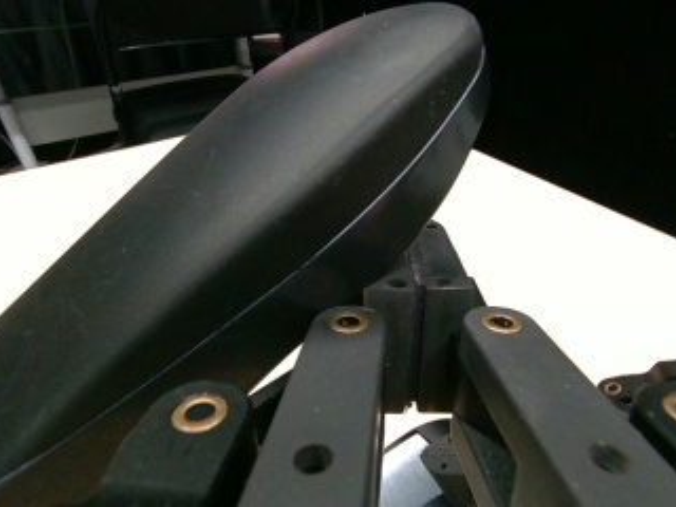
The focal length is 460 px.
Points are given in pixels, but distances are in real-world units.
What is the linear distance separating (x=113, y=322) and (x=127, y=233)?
0.058ft

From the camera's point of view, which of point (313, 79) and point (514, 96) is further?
point (514, 96)

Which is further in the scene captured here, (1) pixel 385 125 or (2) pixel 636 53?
(2) pixel 636 53

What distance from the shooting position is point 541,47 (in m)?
1.023

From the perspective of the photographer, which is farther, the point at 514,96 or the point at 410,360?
the point at 514,96

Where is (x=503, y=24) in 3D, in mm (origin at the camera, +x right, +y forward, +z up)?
(409, 1097, 565)

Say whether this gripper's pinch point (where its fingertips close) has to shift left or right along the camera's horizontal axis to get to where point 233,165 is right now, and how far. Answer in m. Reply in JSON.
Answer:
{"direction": "left", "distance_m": 0.037}

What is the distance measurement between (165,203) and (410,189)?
46mm

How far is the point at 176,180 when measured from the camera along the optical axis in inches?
3.54

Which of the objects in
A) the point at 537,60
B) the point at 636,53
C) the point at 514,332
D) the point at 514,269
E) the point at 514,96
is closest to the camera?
the point at 514,332

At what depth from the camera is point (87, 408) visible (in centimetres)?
7.4

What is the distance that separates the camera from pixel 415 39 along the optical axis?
9.0 centimetres

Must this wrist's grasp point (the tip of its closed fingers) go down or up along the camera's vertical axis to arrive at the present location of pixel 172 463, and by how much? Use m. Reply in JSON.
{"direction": "down", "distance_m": 0.017}

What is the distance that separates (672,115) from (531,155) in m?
0.347

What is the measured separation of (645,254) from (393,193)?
1.020 feet

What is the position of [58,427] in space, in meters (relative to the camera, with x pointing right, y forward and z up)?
(-0.043, 0.073, -0.027)

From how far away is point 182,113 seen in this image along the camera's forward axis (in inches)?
44.94

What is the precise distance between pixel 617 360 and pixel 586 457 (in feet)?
0.742

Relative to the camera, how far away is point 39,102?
147.7 centimetres

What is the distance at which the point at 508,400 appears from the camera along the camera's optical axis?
0.194ft

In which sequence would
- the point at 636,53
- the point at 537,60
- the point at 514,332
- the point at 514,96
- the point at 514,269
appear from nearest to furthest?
the point at 514,332, the point at 514,269, the point at 636,53, the point at 537,60, the point at 514,96

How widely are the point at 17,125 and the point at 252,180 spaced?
5.441 ft

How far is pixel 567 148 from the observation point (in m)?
1.046

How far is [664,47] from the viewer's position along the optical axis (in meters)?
0.800

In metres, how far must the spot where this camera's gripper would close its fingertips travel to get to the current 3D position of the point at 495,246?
0.235

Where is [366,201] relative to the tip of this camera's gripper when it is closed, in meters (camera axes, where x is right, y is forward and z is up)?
(-0.012, -0.030, 0.016)

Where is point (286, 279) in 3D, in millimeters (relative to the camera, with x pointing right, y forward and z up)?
(-9, 80, -5)
